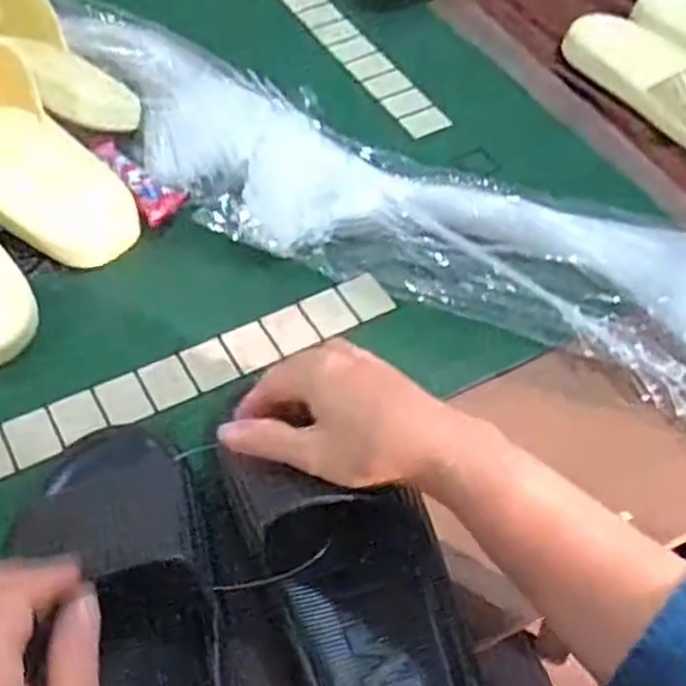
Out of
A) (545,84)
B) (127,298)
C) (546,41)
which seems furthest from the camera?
(546,41)

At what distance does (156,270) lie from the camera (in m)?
0.60

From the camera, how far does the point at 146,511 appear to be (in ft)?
1.42

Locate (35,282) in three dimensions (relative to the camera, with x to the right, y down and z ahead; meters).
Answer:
(-0.224, -0.042, 0.573)

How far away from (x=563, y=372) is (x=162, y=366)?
0.27m

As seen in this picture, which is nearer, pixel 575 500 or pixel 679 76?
pixel 575 500

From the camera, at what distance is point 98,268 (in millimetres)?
592

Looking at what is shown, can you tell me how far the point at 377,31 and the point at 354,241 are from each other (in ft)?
0.98

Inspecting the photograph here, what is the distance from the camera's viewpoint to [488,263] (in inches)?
22.19

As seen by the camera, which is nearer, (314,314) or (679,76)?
(314,314)

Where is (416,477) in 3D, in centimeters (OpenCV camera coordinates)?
(3.5, 6.5, 36.3)

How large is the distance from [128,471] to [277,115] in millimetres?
330

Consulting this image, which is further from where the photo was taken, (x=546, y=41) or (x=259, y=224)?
(x=546, y=41)

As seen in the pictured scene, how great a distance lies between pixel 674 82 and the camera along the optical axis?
0.71 meters

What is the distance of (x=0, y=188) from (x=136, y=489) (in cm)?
26.2

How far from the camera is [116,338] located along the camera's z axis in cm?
55.8

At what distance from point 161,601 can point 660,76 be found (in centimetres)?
61.7

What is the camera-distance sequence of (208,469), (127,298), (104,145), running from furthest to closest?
1. (104,145)
2. (127,298)
3. (208,469)

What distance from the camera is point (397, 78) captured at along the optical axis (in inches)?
29.06

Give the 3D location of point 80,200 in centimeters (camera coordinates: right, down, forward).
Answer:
(-19.4, -10.3, 59.3)

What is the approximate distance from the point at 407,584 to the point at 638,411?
20.4 centimetres

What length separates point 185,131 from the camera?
2.162ft

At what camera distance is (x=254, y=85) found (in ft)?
2.20
